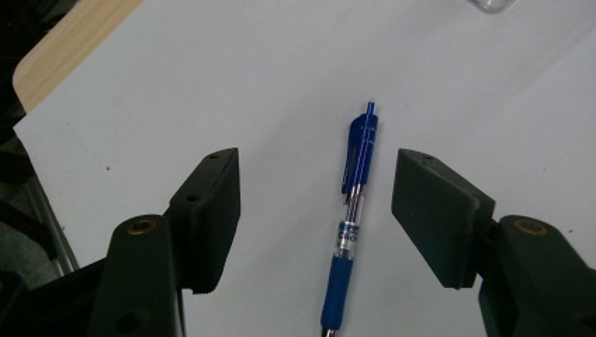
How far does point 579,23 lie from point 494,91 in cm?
5.8

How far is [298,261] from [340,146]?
0.076 meters

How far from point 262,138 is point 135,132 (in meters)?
0.108

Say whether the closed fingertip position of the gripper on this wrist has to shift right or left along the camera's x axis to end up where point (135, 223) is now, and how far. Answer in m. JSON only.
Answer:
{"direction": "left", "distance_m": 0.048}

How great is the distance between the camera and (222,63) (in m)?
0.231

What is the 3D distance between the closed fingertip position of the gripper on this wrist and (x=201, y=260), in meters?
0.053

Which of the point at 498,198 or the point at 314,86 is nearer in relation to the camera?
the point at 498,198

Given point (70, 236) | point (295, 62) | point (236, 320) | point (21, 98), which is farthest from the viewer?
point (21, 98)

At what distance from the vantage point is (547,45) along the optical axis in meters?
0.173

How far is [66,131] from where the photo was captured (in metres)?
0.260

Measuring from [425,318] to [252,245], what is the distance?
4.24 inches

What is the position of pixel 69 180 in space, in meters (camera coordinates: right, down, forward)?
(-0.187, 0.010, 0.248)

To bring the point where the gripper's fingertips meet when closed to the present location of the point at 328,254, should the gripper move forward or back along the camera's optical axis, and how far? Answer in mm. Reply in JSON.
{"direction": "forward", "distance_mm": 69}

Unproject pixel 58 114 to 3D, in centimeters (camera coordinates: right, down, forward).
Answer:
(-21.2, -4.8, 26.7)

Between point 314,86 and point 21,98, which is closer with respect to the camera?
point 314,86

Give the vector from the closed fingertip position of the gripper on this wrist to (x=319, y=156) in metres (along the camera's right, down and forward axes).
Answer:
(0.004, -0.015, 0.083)

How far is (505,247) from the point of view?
6.7cm

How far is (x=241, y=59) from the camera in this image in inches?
8.95

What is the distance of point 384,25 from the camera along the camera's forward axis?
0.664 feet

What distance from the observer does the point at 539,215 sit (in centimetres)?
15.8

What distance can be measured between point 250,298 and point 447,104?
168 mm

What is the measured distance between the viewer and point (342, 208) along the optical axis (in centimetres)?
18.5

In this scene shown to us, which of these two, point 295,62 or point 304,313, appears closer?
point 304,313

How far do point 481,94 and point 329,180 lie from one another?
10.2cm

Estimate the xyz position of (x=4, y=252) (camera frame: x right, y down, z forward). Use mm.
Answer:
(-999, 284, 1034)

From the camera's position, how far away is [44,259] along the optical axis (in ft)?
3.220

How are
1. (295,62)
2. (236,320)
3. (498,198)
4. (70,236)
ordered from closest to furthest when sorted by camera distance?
(498,198)
(236,320)
(295,62)
(70,236)
